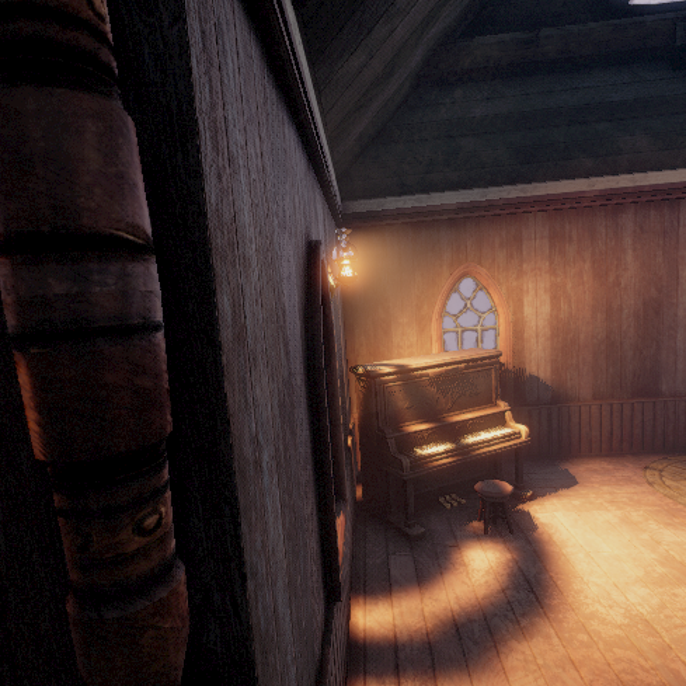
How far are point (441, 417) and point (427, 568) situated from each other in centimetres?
182

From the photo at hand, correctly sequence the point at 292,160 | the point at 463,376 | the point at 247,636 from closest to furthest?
the point at 247,636 → the point at 292,160 → the point at 463,376

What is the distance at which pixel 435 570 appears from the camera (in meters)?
4.34

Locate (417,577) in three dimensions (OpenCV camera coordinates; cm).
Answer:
(71, 226, 425)

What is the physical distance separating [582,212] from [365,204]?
317 cm

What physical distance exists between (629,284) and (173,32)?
7393 millimetres

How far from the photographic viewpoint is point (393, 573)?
4.31m

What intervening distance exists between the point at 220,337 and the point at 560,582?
433 centimetres

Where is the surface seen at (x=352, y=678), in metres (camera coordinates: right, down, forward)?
(0.07, 2.41, 3.13)

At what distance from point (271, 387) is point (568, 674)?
318 centimetres

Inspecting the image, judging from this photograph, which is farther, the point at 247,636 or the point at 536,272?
the point at 536,272

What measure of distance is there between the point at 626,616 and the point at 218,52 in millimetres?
4607

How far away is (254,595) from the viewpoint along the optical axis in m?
1.18

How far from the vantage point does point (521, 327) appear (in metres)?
6.92

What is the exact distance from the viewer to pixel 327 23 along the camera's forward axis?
3.20 metres

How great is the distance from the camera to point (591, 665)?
3.13 m

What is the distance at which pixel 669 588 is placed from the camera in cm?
389

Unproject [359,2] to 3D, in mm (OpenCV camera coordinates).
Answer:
(115, -2479, 3376)

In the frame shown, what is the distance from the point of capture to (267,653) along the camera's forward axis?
1.26m

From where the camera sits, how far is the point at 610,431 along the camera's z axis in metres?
6.97

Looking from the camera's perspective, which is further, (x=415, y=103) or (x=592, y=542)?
(x=415, y=103)

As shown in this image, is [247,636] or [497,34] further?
[497,34]

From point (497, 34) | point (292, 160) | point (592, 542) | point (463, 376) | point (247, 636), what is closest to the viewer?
point (247, 636)
